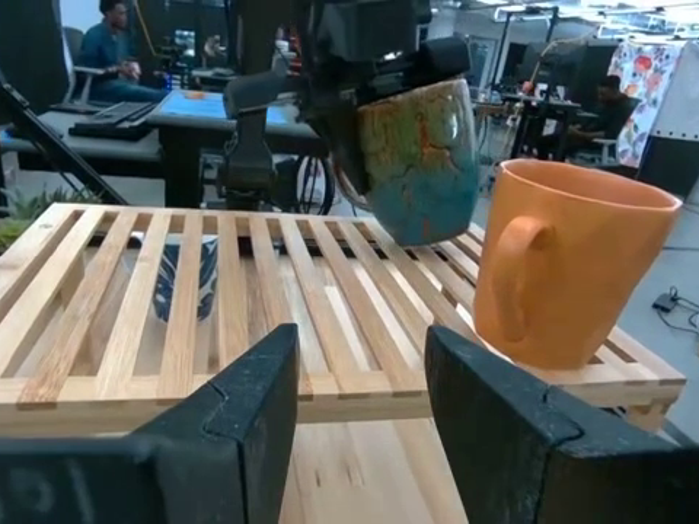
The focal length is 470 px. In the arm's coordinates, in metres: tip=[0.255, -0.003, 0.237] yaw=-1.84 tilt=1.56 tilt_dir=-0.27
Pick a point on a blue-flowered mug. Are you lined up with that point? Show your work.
Blue-flowered mug: at (211, 245)
Going straight down, the gripper lands: below the image
Offset right in the image ≈ -0.091 m
Offset up in the image ≈ 0.272 m
Image right, in the arm's axes = (cos(yaw), sin(yaw)) = (cos(-1.84), sin(-1.84)) = (-0.266, -0.964)
Image up, in the arm's axes = (-sin(yaw), cos(yaw)) = (0.964, -0.266)
Move = offset right × image right + offset up × image up = -0.091 × (-0.266, -0.964) + 0.272 × (0.964, -0.266) = (0.286, 0.015) m
New position = tip + move = (0.255, -0.003) + (0.286, 0.015) = (0.541, 0.012) m
Distance to move = √(0.286² + 0.015²) = 0.286 m
Lined up (within 0.02 m)? 0.286 ≥ 0.02, so no
